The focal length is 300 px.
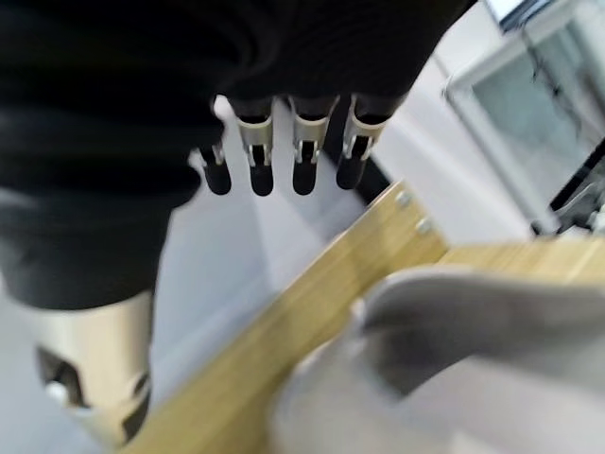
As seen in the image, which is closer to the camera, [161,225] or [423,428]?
[161,225]

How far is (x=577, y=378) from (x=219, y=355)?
0.720 ft

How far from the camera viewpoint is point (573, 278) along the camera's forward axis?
0.19 metres

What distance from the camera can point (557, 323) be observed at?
0.14 meters

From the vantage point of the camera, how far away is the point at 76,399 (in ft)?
0.22

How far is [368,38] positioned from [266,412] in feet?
0.83

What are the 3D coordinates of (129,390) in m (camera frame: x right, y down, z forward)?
(-0.040, 0.037, 0.075)

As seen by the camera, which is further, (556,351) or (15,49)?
(556,351)

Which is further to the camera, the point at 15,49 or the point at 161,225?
the point at 161,225

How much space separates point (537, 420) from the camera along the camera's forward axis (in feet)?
0.42

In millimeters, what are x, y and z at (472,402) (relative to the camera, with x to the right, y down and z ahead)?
(89, 78, 144)

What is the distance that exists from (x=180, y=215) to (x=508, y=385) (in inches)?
12.64

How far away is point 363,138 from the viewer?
13.5cm

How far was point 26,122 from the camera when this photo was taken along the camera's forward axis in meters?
0.04

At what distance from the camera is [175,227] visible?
34.0 centimetres

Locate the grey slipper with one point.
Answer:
[453, 350]

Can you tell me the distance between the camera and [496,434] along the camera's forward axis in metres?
0.13
